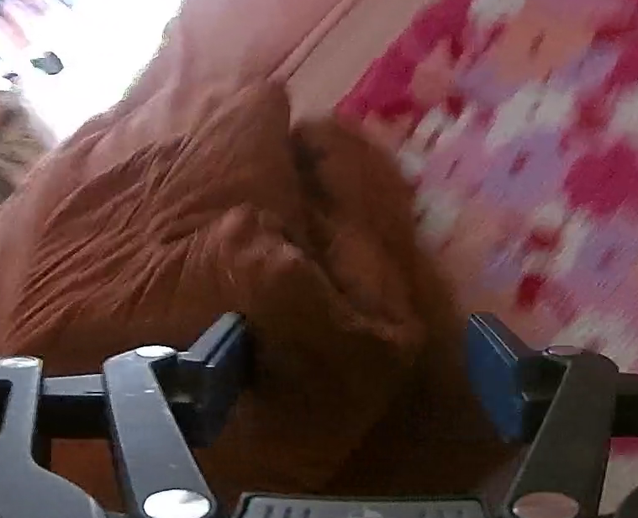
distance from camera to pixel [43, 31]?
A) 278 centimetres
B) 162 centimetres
A
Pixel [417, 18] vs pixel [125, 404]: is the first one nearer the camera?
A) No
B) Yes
A
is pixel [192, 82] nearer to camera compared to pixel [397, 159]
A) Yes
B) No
B
